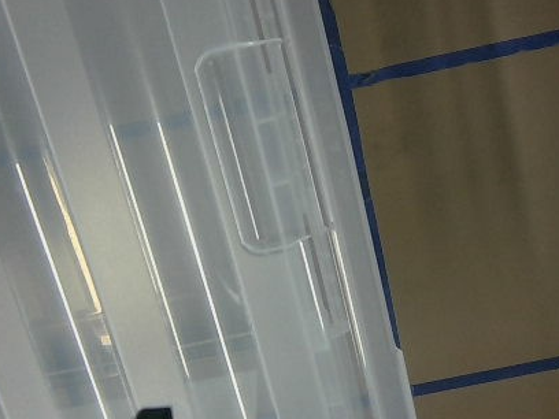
Q1. how far is the lid at (119,217) off the gripper line vertically in the hand cam
Report lengths in centimeters.
A1. The lid at (119,217) is 2.1 centimetres up.

Q2. Give the along-axis distance from the fingertip plane to the lid at (119,217). Report lengths in centimeters.
A2. Approx. 19.4 centimetres.

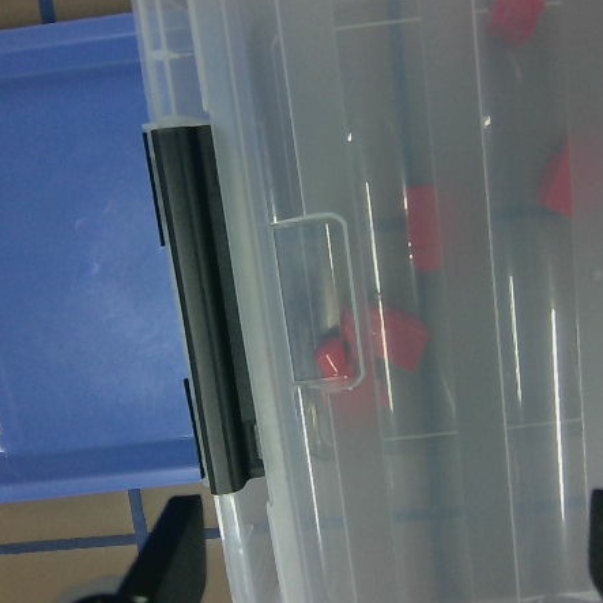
Q3. Give the along-axis distance from the fingertip plane to the lid at (42,317). Report lengths in centimeters.
A3. Approx. 30.2 centimetres.

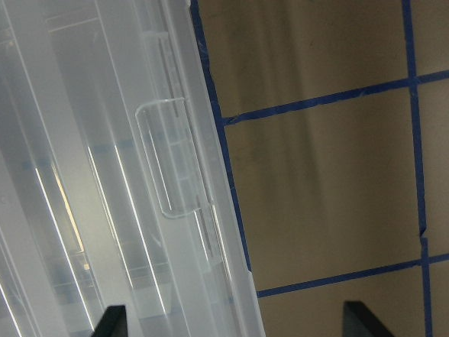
Q4. Give the along-axis distance from the fingertip plane to the lid at (96,206). Report lengths in centimeters.
A4. Approx. 19.3 centimetres.

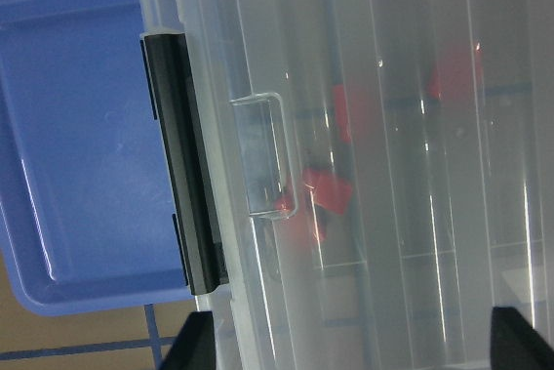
Q5. Give the along-axis distance from the fingertip plane to the lid at (88,237). Report lengths in centimeters.
A5. Approx. 31.2 centimetres.

